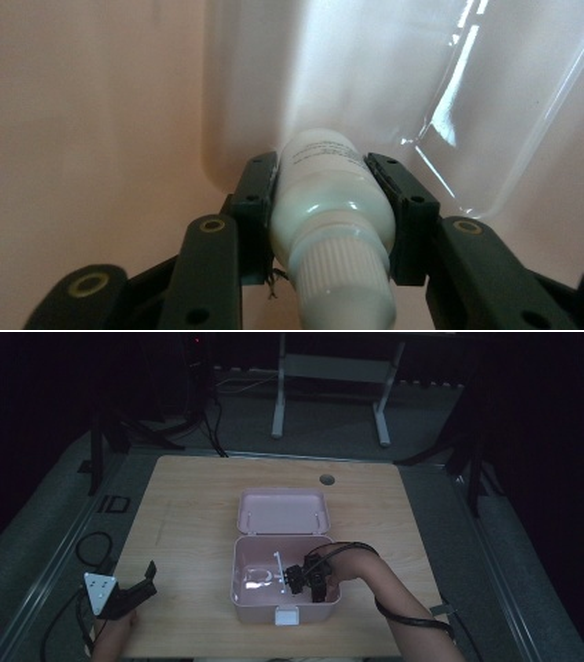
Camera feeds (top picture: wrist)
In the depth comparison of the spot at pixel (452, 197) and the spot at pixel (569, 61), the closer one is the spot at pixel (569, 61).
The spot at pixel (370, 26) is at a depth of 11.1 cm.
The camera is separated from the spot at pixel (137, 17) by 11.2 cm.
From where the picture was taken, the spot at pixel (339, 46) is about 11.5 cm away.
